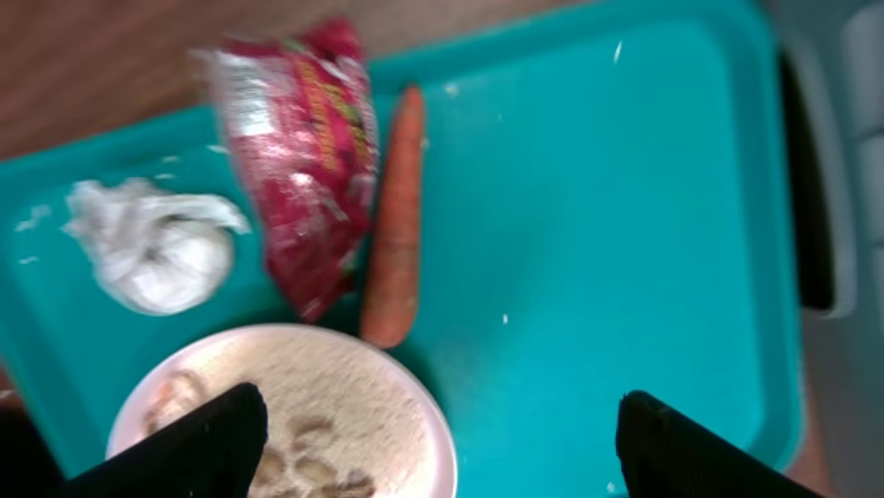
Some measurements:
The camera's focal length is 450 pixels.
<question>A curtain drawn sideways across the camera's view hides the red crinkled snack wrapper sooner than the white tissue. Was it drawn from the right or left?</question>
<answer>right</answer>
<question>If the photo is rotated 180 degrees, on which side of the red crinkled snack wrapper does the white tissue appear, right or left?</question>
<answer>right</answer>
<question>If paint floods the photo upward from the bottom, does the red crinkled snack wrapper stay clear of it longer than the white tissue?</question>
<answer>yes</answer>
